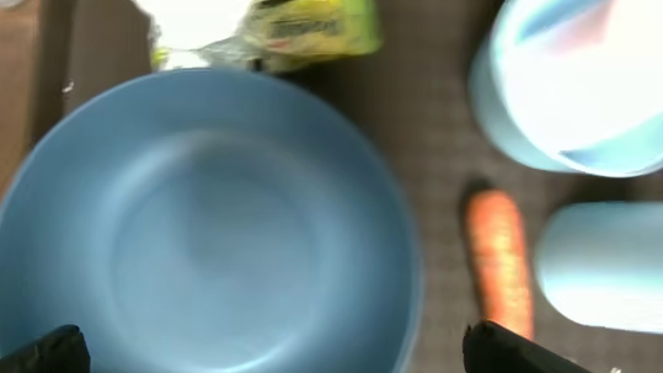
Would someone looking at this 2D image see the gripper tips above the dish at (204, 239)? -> No.
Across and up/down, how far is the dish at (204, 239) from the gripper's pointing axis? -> 3.9 cm left / 4.8 cm down.
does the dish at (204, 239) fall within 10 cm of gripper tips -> No.
